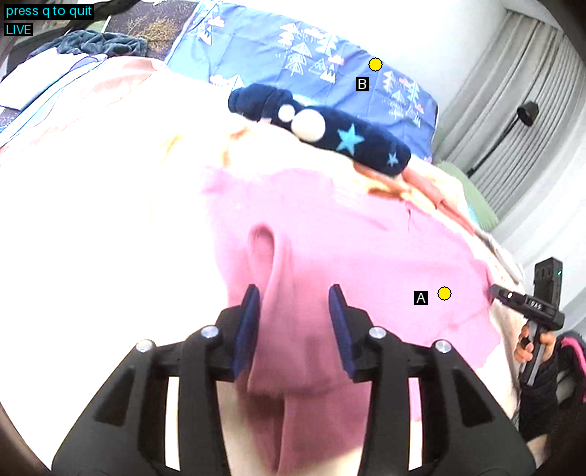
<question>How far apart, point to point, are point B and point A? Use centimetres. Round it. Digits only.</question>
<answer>121</answer>
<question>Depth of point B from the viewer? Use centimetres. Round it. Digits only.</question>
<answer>89</answer>
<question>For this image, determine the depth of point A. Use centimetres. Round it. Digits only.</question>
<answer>21</answer>
